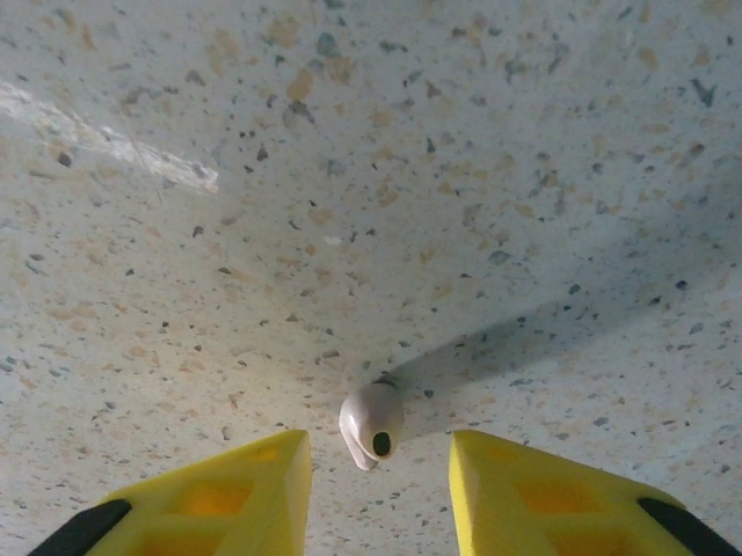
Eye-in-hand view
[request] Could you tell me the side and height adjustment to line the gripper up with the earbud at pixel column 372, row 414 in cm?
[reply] left by 0.1 centimetres, then up by 0.6 centimetres
